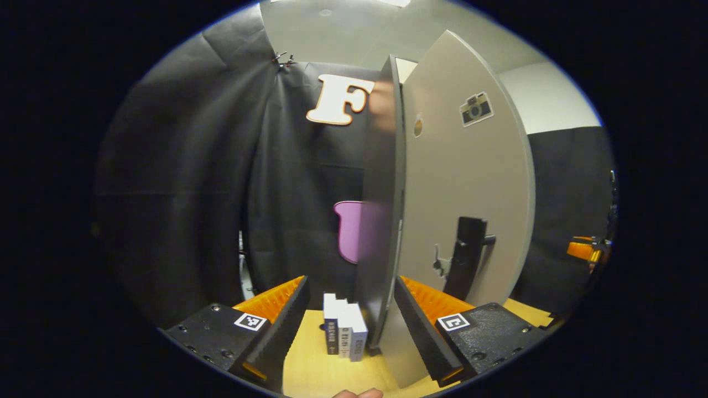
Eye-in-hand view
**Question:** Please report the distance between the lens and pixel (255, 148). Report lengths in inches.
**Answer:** 20.0

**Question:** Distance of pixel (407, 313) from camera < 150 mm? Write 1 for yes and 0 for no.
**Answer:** 1

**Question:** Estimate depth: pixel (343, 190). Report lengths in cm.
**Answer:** 62.7

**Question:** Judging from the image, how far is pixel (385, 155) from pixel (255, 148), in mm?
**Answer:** 433

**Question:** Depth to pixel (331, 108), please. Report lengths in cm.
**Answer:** 57.0

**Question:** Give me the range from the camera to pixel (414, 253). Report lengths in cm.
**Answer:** 25.9

